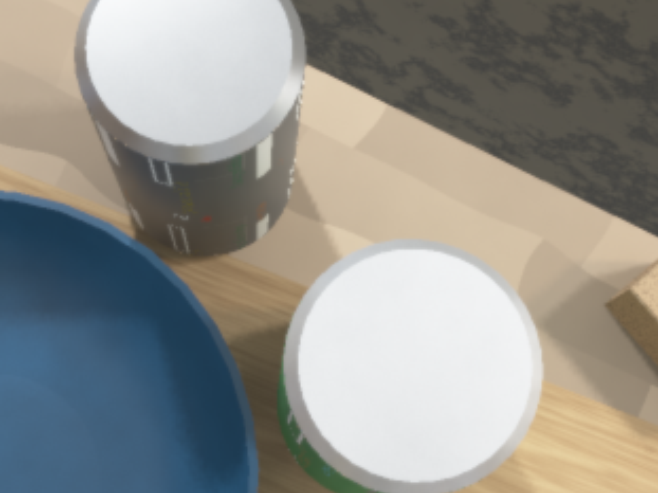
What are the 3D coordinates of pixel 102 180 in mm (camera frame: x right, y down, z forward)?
(-87, -25, 440)

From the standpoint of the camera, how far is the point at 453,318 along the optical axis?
0.323 meters

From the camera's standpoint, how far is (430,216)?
17.51 inches

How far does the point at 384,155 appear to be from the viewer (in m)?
0.449

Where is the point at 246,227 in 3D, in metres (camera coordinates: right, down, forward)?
(-0.029, -0.007, 0.404)

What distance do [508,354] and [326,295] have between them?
5.4cm

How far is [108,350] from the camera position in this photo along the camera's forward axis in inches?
16.27

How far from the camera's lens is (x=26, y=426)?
41.1cm

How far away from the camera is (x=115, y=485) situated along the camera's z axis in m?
0.408

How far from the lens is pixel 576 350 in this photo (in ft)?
1.430

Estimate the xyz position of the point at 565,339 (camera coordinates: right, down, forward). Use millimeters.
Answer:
(91, 36, 437)

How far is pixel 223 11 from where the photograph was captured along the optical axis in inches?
12.87

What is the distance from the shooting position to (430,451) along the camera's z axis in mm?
313
